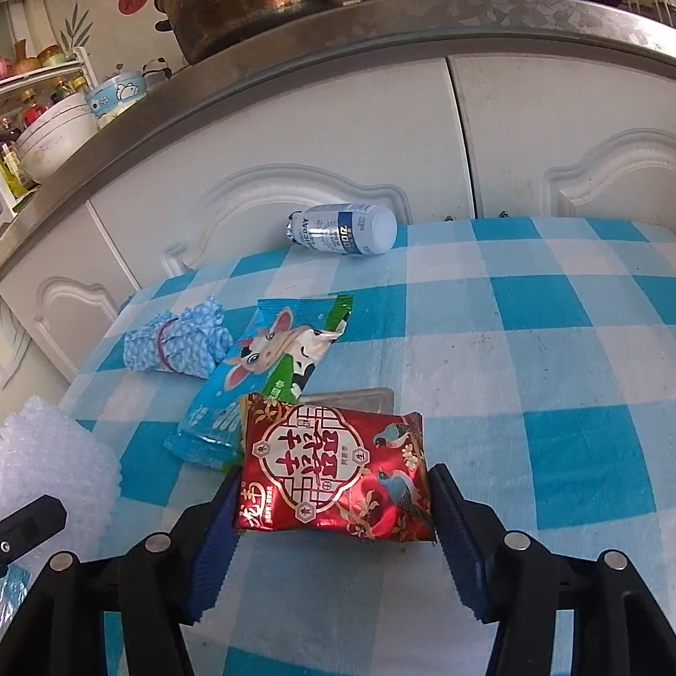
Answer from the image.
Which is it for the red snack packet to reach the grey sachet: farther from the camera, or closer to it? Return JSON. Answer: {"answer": "farther"}
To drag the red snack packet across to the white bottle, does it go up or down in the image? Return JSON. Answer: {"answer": "up"}
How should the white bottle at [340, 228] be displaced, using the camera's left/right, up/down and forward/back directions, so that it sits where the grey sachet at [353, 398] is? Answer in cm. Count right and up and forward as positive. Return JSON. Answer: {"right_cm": 0.7, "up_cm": -12.5, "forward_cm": -8.1}
